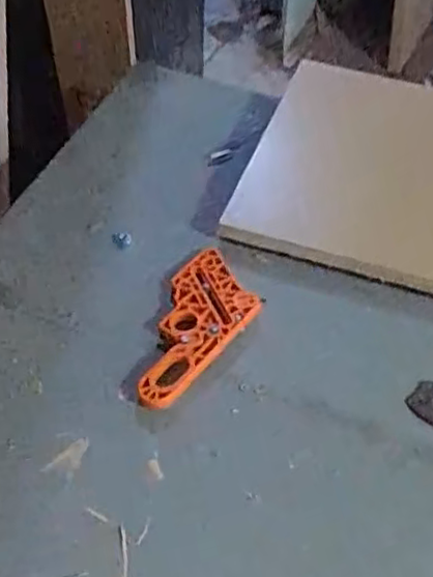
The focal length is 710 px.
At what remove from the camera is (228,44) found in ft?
8.264

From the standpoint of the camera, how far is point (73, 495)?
577 millimetres

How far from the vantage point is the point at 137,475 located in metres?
0.586

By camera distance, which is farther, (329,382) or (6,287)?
(6,287)

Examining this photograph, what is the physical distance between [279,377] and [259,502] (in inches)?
4.81

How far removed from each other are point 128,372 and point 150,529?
0.514ft

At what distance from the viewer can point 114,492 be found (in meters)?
0.577

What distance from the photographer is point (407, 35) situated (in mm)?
2520

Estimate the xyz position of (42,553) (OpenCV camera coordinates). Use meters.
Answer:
(-0.137, 0.210, 0.543)

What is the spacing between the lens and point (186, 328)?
0.667 m

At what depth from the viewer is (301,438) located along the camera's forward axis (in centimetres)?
61.1

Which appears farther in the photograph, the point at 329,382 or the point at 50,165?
the point at 50,165

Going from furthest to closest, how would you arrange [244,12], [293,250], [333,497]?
[244,12] > [293,250] > [333,497]

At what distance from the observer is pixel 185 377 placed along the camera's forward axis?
633mm

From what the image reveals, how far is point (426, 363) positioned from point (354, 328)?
0.072 meters

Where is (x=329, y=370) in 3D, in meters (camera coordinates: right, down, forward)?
(0.105, 0.076, 0.653)

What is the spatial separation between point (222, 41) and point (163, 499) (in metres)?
2.180

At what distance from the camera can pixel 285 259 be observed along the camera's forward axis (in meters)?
0.735

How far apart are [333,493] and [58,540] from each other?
8.90 inches

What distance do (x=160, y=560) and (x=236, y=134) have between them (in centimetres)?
50.5

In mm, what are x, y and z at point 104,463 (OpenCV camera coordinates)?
(-96, 150, 595)

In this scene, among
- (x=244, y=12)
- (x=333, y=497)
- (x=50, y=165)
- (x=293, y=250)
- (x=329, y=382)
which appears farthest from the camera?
(x=244, y=12)

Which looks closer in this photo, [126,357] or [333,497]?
[333,497]
